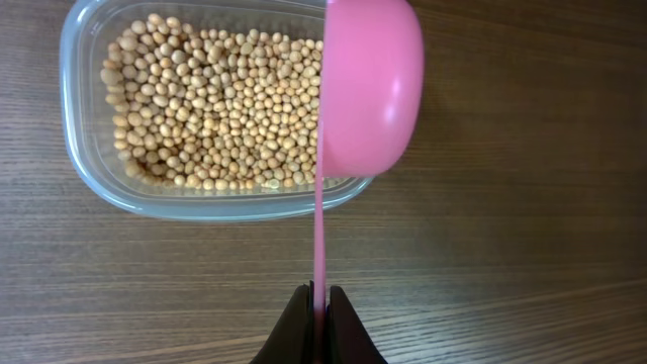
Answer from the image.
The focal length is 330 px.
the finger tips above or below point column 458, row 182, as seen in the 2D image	below
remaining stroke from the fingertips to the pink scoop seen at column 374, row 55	0.036 meters
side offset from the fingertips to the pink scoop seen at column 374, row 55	0.017 meters to the right
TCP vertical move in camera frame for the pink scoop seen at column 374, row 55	up
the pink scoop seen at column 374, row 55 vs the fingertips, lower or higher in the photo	higher
